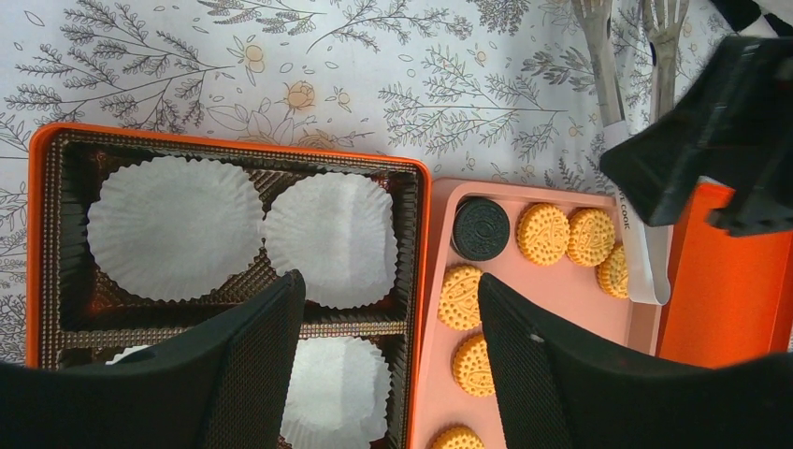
### Is the gripper's right side, from the camera's view, the side facing the golden cookie seen at <543, 226>? Format: JSON
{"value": "yes"}

### To slide the pink tray seen at <560, 285> away from the centre of the photo, which side of it should you push on, right or left? Format: JSON
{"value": "left"}

